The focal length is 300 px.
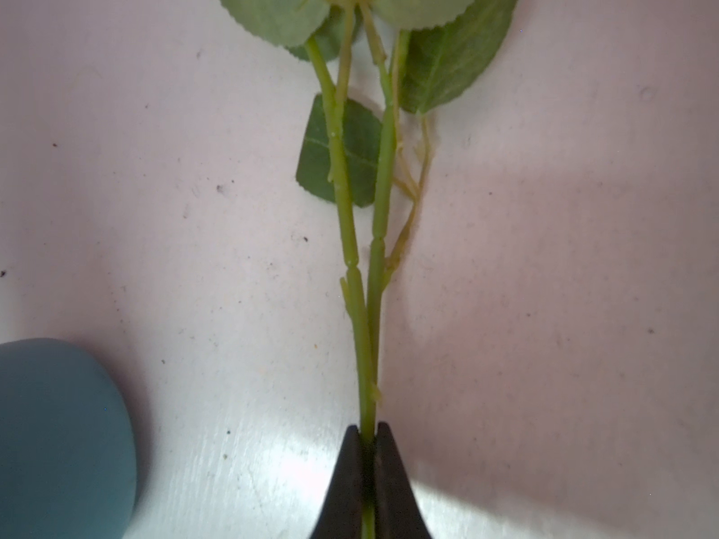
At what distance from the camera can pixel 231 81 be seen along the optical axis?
0.394 ft

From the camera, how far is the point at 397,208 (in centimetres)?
10.3

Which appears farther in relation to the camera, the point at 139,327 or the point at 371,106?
the point at 139,327

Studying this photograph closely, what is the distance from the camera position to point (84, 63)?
14.4 centimetres

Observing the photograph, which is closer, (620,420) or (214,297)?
(620,420)

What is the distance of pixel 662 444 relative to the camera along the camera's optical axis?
8.2 cm

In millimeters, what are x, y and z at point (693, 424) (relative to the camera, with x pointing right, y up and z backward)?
(90, -39, -80)

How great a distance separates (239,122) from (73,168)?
9.2 centimetres

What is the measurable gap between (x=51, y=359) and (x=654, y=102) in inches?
8.70

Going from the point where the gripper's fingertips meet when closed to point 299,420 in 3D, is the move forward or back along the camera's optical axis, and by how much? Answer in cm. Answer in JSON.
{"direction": "forward", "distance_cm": 1.8}

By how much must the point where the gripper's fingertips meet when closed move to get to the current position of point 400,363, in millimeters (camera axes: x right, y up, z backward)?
(14, 20, -8)

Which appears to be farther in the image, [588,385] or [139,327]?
[139,327]

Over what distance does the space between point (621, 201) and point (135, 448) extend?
201mm

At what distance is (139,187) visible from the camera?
0.132 meters

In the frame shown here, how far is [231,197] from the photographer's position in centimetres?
11.9

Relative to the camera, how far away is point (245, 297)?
0.117 metres

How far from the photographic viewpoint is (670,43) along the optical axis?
0.269 ft

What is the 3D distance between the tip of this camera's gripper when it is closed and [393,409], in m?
0.015

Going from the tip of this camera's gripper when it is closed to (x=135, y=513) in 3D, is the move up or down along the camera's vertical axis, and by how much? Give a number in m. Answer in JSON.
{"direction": "down", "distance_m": 0.050}

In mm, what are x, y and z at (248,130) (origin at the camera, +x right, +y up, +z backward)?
(-43, 51, -118)

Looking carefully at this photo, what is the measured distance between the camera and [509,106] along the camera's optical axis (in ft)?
0.306

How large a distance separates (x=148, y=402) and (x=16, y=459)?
0.039 meters

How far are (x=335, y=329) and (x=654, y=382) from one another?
9.5 centimetres

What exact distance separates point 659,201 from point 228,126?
5.70 inches

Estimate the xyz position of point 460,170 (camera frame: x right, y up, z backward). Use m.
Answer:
(0.033, 0.030, -0.097)
